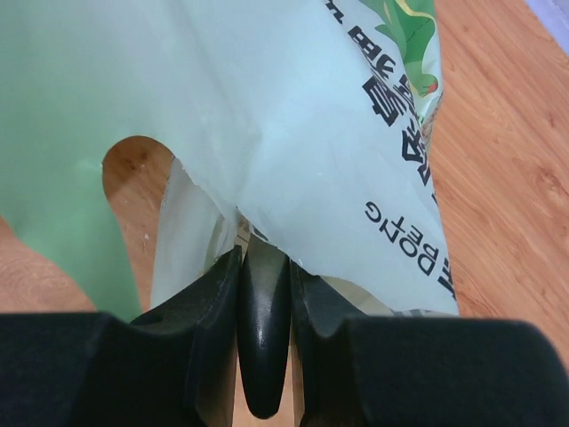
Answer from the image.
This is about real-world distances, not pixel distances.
the spot at (72, 216) → the spot at (429, 245) length - 20.4 cm
the spot at (289, 235) → the spot at (416, 45) length - 15.6 cm
the spot at (375, 163) → the spot at (230, 295) length - 6.6 cm
distance from camera to the spot at (429, 245) - 11.9 cm
the spot at (289, 235) camera range - 10.7 cm
the spot at (375, 163) camera range - 12.0 cm
